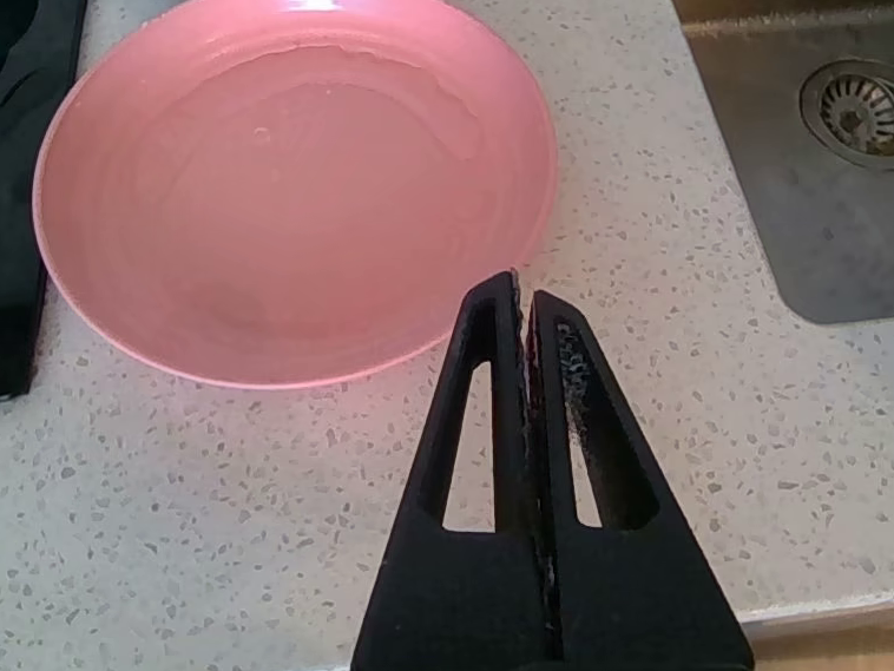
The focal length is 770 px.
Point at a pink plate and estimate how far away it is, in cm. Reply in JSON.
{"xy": [293, 178], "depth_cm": 33.3}
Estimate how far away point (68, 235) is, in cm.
29.4
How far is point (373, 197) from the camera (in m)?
0.328
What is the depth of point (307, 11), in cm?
36.3
